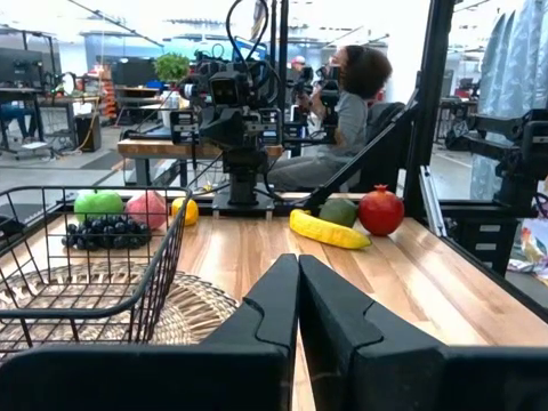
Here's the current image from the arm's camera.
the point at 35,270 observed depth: 20.5 inches.
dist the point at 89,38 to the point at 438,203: 208.3 inches.
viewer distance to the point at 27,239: 24.4 inches.
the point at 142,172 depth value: 71.0 inches.
